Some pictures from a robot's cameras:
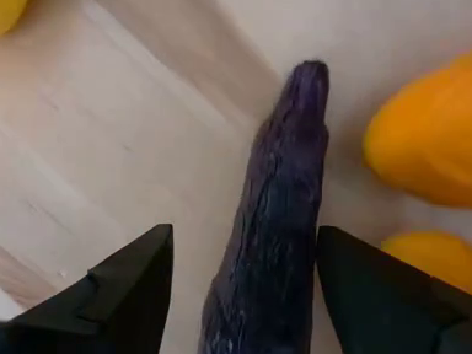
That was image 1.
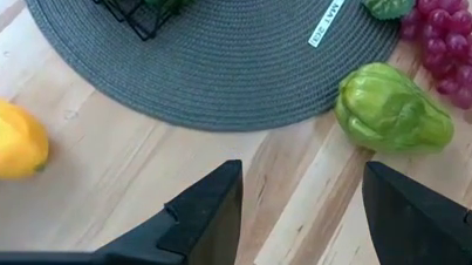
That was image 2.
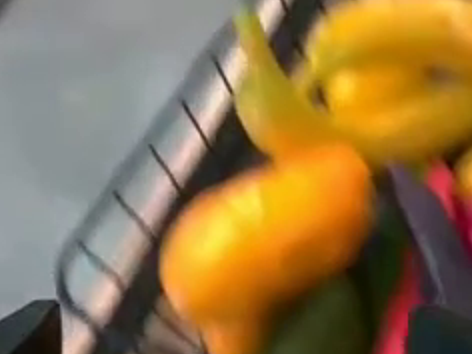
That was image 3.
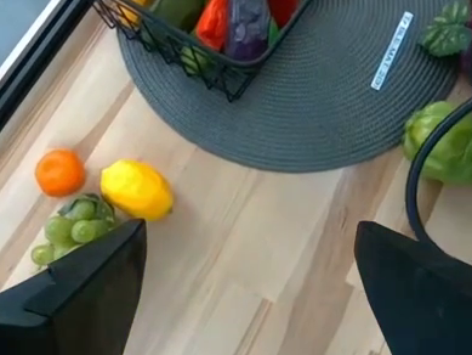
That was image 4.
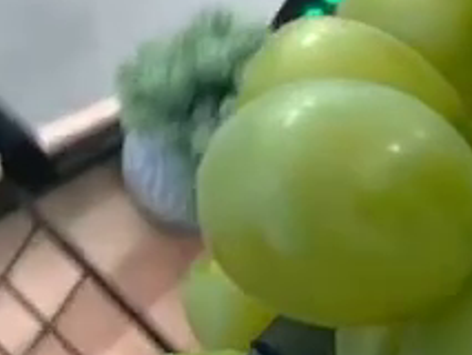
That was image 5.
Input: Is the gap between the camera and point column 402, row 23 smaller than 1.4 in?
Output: nope
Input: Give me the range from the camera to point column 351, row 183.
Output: 2.4 in
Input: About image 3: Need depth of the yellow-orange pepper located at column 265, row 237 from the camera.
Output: 11.6 in
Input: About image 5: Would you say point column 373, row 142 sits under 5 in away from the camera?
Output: yep
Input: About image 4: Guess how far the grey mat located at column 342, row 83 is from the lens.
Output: 15.6 in
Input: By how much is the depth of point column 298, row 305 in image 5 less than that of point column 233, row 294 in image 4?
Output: 11.2 in
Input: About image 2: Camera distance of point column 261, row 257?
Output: 11.7 in
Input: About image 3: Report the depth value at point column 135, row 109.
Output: 63.1 in
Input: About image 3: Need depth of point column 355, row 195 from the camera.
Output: 12.0 in
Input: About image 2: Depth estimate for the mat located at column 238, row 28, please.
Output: 13.1 in
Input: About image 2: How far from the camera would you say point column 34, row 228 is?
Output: 11.4 in
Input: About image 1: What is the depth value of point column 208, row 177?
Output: 5.2 in
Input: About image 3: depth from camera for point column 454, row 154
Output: 14.5 in
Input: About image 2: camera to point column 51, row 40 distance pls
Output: 12.5 in
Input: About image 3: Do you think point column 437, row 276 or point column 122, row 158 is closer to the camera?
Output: point column 437, row 276
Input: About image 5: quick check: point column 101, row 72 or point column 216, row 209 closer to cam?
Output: point column 216, row 209
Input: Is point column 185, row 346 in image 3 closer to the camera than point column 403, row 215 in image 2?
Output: nope
